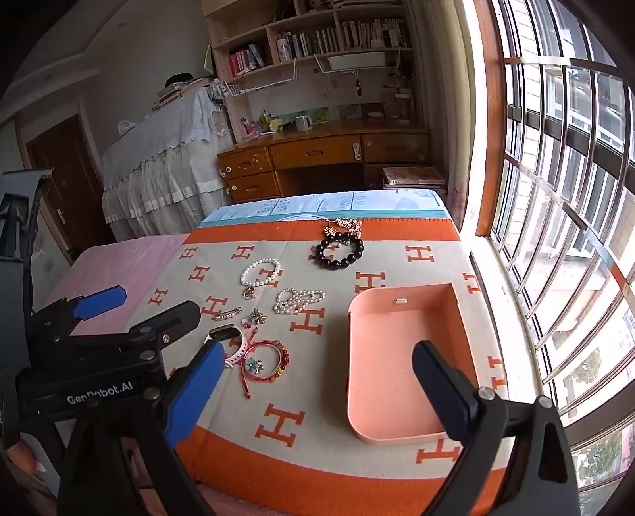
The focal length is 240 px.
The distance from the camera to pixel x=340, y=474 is 18 centimetres.
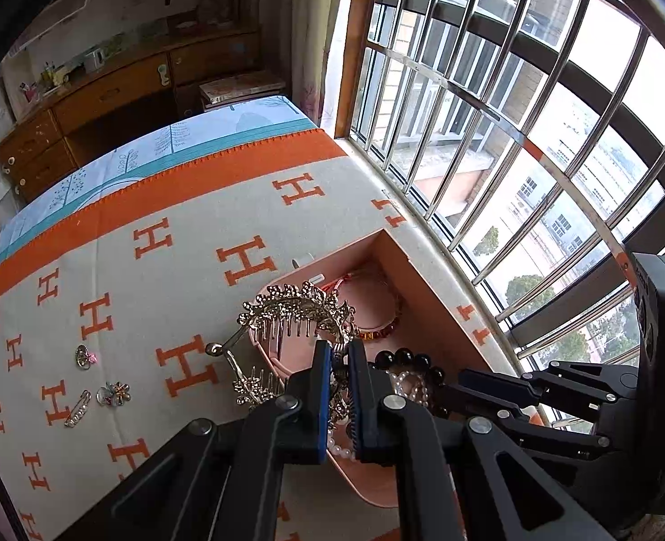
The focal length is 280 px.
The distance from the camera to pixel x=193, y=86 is 76 centimetres.
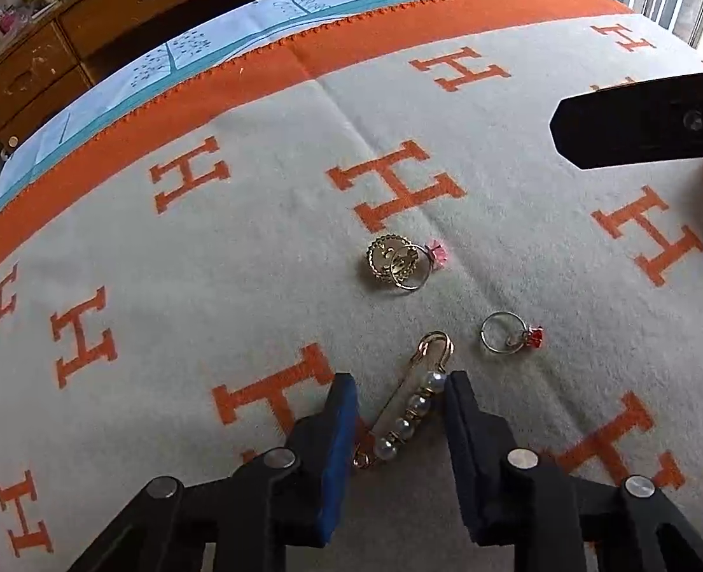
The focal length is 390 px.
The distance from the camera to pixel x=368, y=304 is 14 centimetres.
